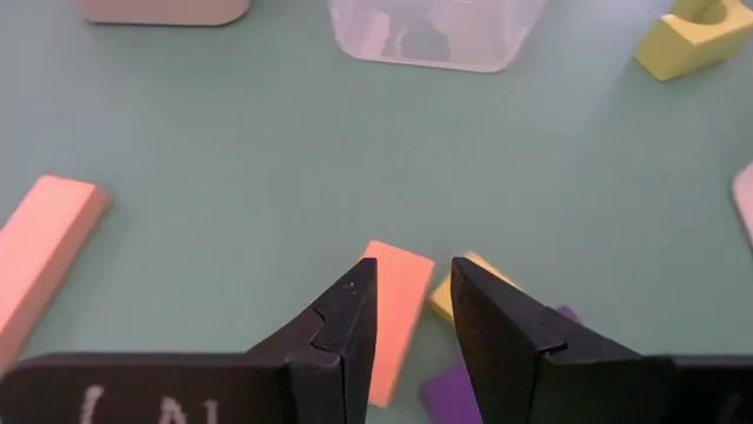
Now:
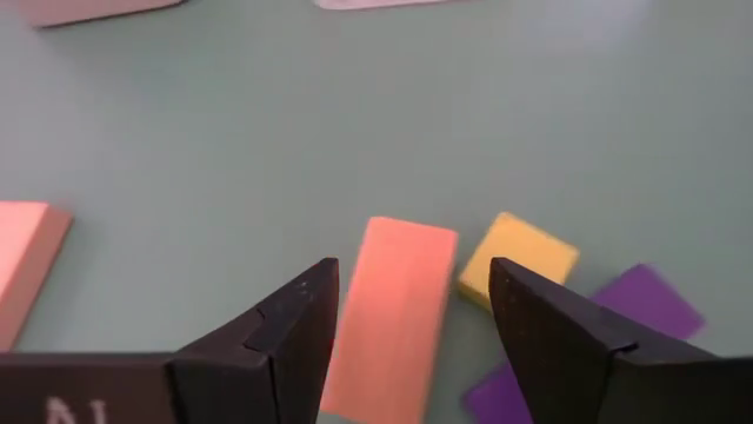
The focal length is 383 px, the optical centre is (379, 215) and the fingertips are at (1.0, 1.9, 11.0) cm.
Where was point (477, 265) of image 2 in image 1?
[444, 289]
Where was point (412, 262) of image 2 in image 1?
[398, 281]
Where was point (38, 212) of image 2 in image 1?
[86, 193]
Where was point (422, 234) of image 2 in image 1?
[408, 260]
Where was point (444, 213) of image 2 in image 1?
[423, 245]
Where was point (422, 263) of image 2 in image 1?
[405, 283]
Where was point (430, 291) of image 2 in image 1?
[409, 304]
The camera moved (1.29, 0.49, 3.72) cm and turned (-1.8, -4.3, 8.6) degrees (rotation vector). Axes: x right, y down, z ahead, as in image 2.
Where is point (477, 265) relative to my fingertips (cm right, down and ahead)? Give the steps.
Match in image 1: (444, 289)
Lens distortion: small
With the camera's turn undone = (444, 289) rotated by (1.8, 4.3, -8.6) degrees = (483, 265)
Disparity in x = 483 - 477 = 6 px, too small to triangulate
Estimated depth ≈ 12.7 cm
Right of the camera = (x - centre x) · depth / focal length = (477 - 379) · 12.7 / 383 = 3.2 cm
Down from the camera = (y - centre y) · depth / focal length = (265 - 215) · 12.7 / 383 = 1.7 cm
From the fingertips = (right, down, depth) - fingertips = (3.2, 1.7, 12.7) - (1.0, 1.9, 11.0) = (2.2, -0.2, 1.7) cm
Is that point where the fingertips would close? no
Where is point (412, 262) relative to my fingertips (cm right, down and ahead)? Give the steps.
Match in image 1: (398, 281)
Lens distortion: small
With the camera's turn undone = (398, 281) rotated by (1.8, 4.3, -8.6) degrees = (436, 263)
Disparity in x = 436 - 412 = 24 px
Pixels from centre = 436 - 379 = 57 px
Depth = (focal length · move right - pixels from centre · move ahead) / disparity = (383 · 1.29 - 57 · 3.72) / 24 = (494.07 - 212.04) / 24 = 282.03 / 24 = 11.8 cm
Right of the camera = (x - centre x) · depth / focal length = (412 - 379) · 11.8 / 383 = 1.0 cm
Down from the camera = (y - centre y) · depth / focal length = (262 - 215) · 11.8 / 383 = 1.4 cm
From the fingertips = (right, down, depth) - fingertips = (1.0, 1.4, 11.8) - (1.0, 1.9, 11.0) = (0.0, -0.5, 0.8) cm
Is that point where the fingertips would close? maybe
